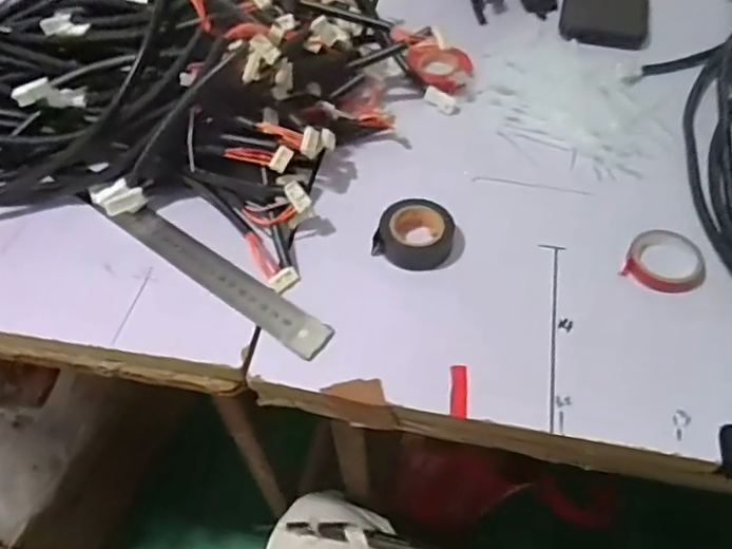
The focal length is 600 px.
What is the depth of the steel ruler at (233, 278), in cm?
41.8
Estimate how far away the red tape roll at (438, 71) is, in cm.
53.6
